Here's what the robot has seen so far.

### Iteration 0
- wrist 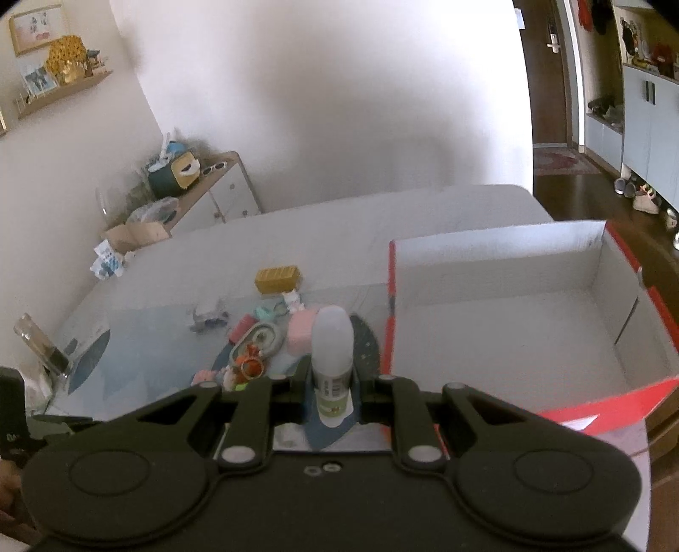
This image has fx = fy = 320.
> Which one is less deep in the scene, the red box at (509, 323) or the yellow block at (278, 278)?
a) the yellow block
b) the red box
b

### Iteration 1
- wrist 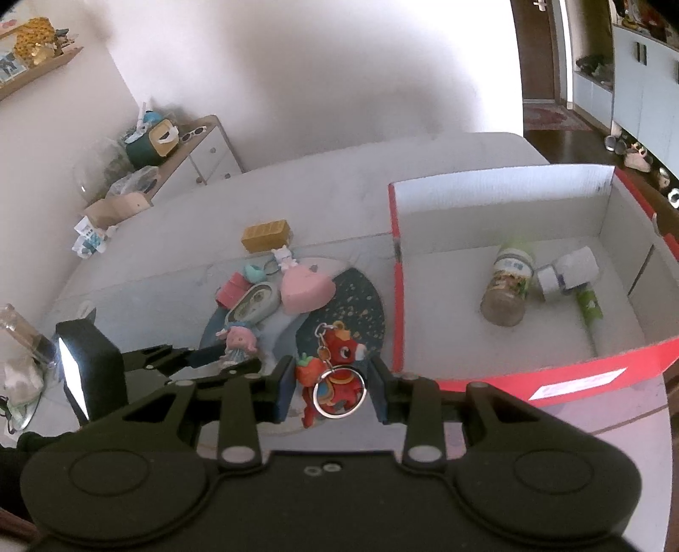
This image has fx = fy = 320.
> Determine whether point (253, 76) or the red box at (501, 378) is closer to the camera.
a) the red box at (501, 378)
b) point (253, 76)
a

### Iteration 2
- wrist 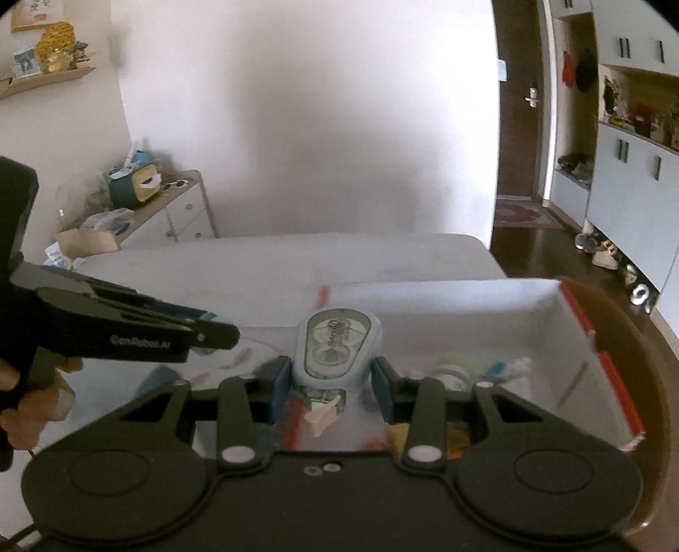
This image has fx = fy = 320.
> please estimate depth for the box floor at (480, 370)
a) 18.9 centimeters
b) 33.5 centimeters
b
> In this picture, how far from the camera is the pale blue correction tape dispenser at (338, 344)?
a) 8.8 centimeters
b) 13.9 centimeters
b
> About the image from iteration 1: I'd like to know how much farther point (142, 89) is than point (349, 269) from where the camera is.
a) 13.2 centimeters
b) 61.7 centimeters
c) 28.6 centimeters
b
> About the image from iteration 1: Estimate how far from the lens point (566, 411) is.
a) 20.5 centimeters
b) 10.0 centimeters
a
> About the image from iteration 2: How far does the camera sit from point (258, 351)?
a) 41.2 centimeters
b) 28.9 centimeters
a
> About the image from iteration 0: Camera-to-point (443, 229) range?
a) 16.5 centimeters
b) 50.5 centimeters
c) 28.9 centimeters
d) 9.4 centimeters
b
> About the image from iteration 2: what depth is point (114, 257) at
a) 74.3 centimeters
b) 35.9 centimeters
a
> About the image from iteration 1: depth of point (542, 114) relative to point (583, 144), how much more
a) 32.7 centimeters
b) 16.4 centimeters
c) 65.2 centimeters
a
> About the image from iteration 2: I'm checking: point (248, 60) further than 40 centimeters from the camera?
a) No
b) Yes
b
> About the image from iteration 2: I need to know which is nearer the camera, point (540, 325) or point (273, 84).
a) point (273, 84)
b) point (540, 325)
b
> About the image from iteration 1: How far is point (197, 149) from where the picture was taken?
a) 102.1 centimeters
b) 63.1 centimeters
a
